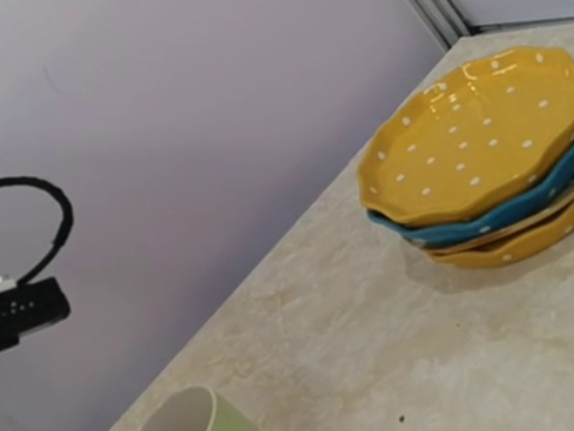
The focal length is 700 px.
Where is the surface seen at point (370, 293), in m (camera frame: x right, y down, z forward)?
(0.070, 0.065, 0.583)

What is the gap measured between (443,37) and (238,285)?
1.388 ft

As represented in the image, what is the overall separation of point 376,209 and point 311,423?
16.7 cm

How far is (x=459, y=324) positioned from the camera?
0.48 meters

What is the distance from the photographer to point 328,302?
0.62 meters

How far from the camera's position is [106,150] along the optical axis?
2.388 feet

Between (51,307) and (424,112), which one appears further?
(424,112)

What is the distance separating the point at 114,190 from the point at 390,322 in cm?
34.8

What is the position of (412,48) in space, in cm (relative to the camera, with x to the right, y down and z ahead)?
(16.2, -21.4, 88.5)

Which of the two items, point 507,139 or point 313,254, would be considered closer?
point 507,139

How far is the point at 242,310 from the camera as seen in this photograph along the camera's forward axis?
71.4 cm

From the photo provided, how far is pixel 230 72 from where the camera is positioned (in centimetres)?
78.0

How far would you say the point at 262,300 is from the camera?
700mm

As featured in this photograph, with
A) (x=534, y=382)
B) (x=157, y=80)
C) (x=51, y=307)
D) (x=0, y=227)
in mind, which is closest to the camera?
(x=51, y=307)

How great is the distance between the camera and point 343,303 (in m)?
0.60

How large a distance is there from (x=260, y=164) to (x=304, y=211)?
8.2cm

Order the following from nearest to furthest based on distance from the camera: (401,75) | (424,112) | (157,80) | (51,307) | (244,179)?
1. (51,307)
2. (424,112)
3. (157,80)
4. (244,179)
5. (401,75)

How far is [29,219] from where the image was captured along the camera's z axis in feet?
2.30

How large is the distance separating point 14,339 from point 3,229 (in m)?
0.37

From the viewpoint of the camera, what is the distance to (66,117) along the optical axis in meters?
0.70

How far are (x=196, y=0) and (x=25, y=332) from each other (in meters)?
0.50

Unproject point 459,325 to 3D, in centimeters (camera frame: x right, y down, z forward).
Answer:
(12.0, 7.7, 48.2)

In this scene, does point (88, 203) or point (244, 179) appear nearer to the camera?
point (88, 203)
